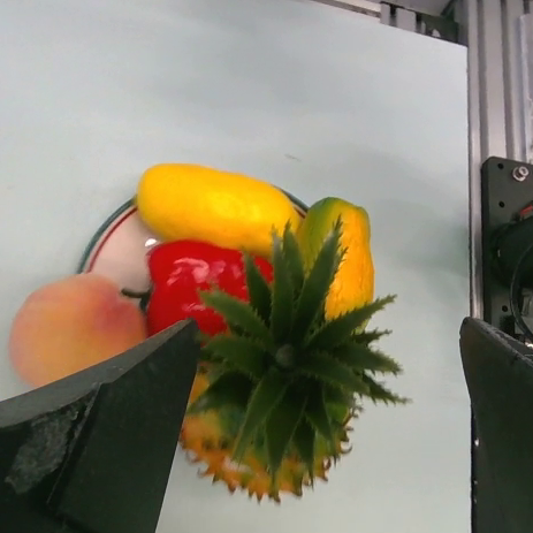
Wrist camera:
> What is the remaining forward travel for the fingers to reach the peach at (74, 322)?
approximately 5.8 centimeters
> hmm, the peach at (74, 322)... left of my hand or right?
left
